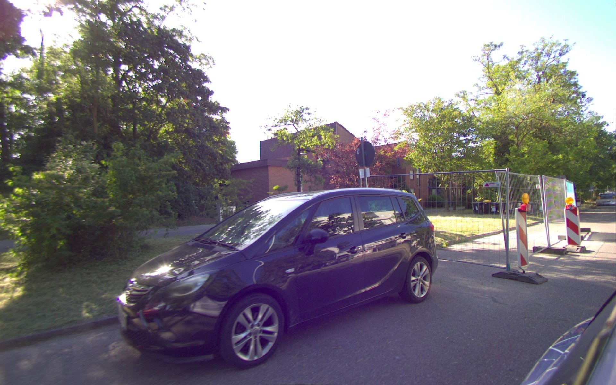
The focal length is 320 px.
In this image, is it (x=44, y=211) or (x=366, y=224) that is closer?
(x=366, y=224)

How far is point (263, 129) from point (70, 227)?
28.0ft

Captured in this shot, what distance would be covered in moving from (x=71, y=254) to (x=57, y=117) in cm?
1684

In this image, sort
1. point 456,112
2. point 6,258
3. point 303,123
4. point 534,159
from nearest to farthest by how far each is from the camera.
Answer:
point 6,258, point 303,123, point 534,159, point 456,112

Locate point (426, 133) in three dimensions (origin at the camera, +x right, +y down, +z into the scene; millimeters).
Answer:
(10347, -4517, 26858)

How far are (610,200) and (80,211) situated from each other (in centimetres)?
4884

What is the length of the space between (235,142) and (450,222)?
116ft

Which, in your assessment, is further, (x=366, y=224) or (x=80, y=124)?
(x=80, y=124)

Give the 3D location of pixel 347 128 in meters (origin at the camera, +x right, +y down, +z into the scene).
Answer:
(4.49, -5.90, 32.32)

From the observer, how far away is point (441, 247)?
958 cm

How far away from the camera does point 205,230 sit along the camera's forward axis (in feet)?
14.3

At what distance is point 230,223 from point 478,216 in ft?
65.0

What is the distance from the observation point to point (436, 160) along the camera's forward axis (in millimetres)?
28052

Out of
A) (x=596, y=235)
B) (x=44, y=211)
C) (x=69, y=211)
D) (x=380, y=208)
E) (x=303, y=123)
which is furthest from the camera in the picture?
(x=303, y=123)

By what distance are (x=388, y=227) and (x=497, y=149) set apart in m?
31.6

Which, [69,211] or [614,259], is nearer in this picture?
[69,211]

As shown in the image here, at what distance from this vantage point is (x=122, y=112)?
16.5 m

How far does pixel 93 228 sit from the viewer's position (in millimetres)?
6660

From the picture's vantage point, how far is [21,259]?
728cm

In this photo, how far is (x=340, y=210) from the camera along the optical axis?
418 centimetres

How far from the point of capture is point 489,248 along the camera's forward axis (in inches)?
356

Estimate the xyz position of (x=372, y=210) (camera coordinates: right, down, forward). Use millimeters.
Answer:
(902, 277, 4201)

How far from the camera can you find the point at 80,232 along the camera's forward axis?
7.44 m
